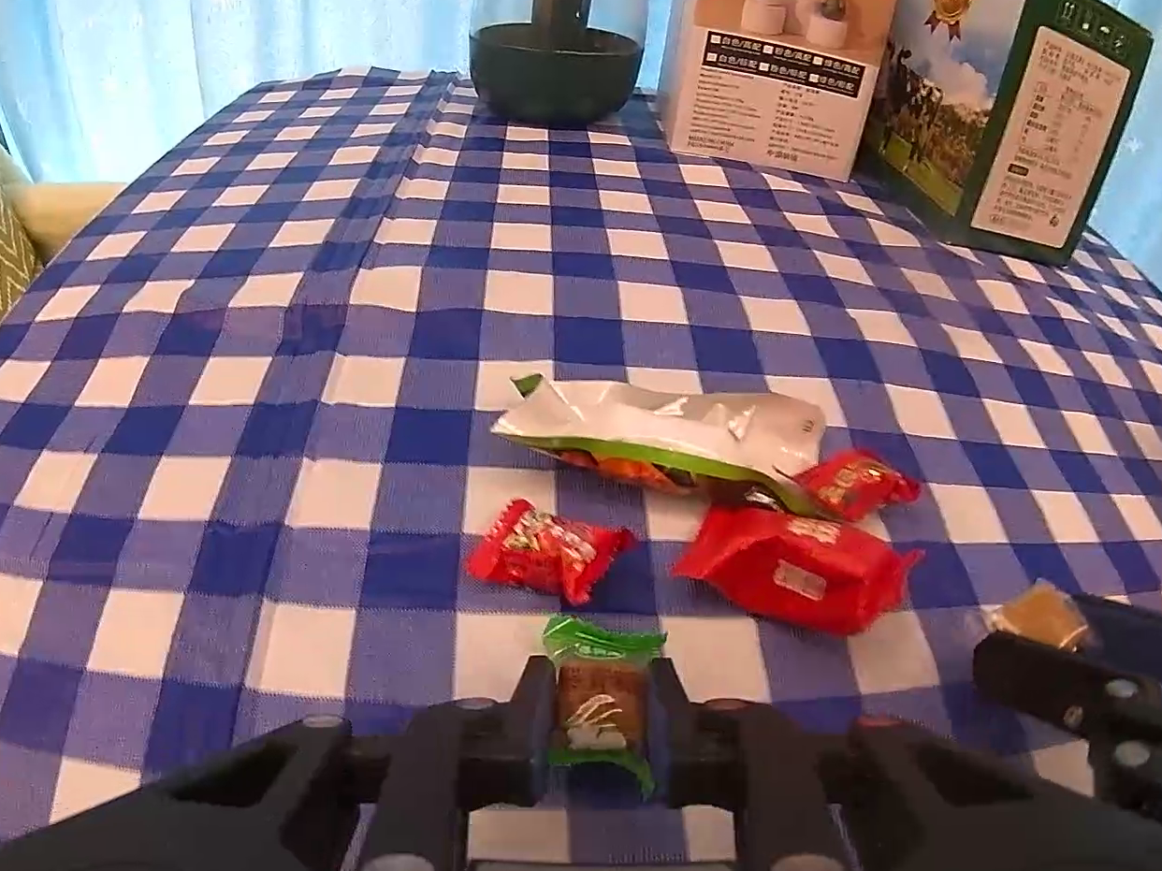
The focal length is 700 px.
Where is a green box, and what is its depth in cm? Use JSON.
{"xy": [1009, 78], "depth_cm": 30.8}
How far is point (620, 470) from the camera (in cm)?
21.2
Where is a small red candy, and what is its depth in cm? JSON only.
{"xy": [541, 550], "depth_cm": 18.7}
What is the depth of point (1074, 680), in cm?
13.0
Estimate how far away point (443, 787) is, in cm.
7.6
